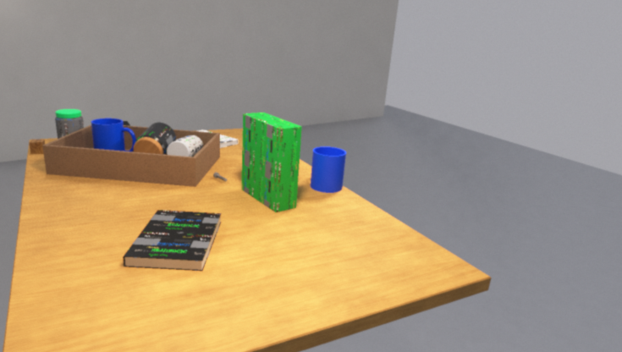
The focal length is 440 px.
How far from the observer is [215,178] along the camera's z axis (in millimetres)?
1156

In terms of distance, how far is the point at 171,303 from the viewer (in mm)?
641

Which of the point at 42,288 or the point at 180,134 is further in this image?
the point at 180,134

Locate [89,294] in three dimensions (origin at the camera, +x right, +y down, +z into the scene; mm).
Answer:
(-332, 177, 644)

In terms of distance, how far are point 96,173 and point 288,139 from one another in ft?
1.70

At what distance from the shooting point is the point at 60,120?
1251mm

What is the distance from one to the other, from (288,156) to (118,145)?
53.4 cm

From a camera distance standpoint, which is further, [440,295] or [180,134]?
[180,134]

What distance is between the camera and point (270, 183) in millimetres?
974

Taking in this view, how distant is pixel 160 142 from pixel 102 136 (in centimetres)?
15.7

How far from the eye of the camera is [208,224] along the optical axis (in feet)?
2.79

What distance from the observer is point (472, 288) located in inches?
30.24

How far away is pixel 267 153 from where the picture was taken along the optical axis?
3.165 feet

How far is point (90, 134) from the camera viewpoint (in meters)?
1.27

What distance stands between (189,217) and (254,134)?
246 mm

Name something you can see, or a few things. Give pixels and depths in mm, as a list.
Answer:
- jar [155,139]: 1148 mm
- mug [327,169]: 1096 mm
- box [271,160]: 958 mm

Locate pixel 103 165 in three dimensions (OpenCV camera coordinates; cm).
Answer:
(-51.5, -2.6, 107.6)
